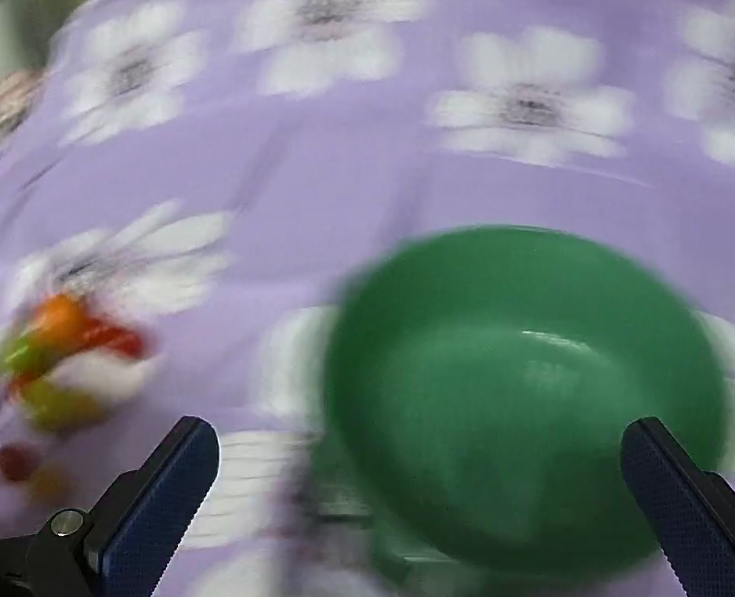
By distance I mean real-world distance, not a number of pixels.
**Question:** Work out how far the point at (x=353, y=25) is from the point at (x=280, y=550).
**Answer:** About 57.9 cm

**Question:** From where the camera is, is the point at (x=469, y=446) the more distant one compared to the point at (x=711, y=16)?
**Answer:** No

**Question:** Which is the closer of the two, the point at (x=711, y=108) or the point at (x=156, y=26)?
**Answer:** The point at (x=711, y=108)

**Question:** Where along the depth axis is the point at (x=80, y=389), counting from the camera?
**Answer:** About 28.7 cm

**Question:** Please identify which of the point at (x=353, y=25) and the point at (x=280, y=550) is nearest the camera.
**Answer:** The point at (x=280, y=550)

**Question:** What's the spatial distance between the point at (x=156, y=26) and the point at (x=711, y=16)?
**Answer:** About 75.8 cm

